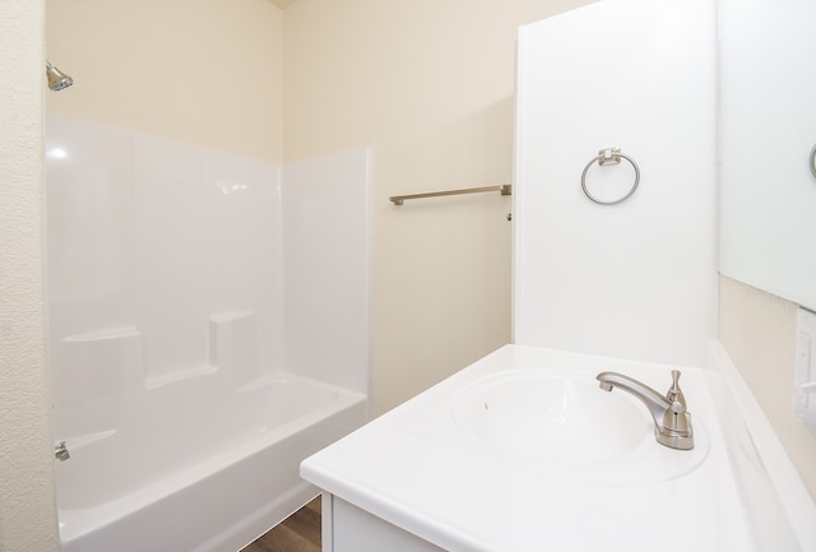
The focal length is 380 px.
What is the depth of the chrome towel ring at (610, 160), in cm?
101.4
